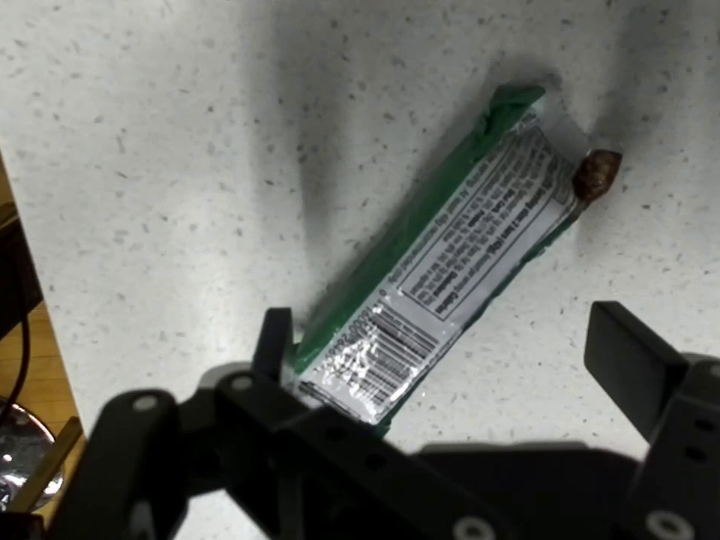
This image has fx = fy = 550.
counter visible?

Yes

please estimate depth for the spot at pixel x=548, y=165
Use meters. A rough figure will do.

0.17

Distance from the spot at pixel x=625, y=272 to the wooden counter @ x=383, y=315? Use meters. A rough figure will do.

Wooden counter not visible

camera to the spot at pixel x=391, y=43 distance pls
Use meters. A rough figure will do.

0.17

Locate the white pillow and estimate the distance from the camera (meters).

Not in frame

